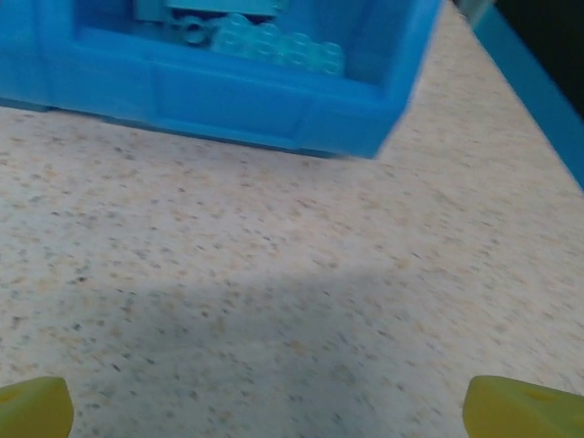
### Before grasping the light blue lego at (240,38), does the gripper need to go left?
Yes.

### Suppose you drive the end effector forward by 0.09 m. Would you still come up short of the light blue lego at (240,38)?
Yes.

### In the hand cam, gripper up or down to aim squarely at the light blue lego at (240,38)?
Move up in the image.

